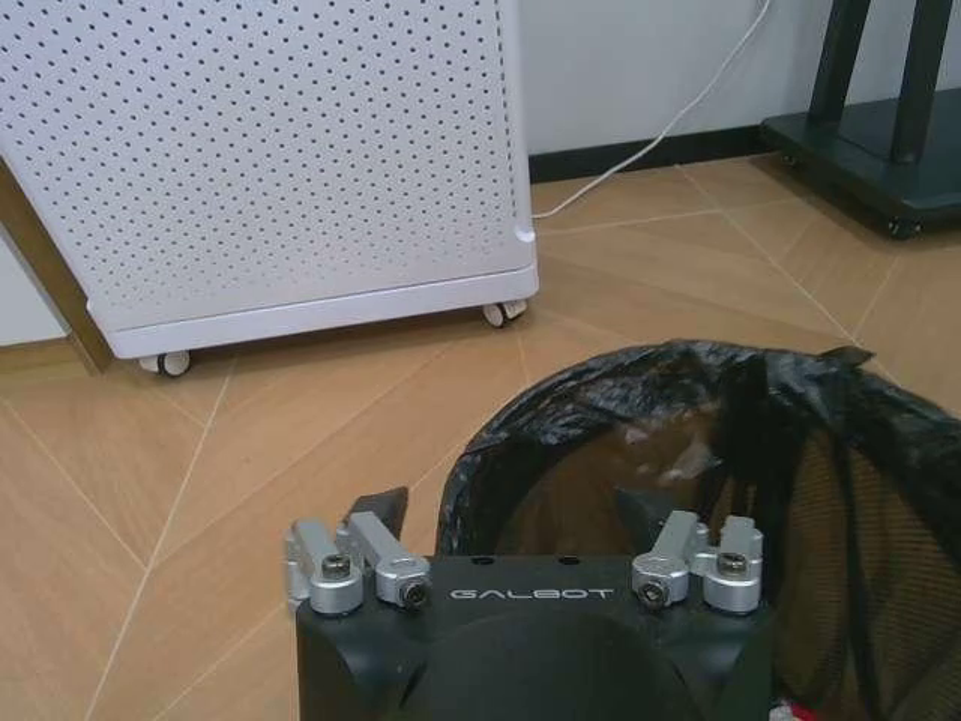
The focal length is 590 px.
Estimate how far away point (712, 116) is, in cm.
117.0
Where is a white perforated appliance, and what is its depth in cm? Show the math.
Location: (245, 168)
Opposite edges: (23, 186), (527, 186)
Size in the image = 527 − 23 = 504 px
True size ≈ 54.5 cm
Distance = focal length × true size ÷ size in the image = 590 × 54.5 ÷ 504 = 63.8 cm
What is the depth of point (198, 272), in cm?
69.8
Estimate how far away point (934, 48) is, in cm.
82.8
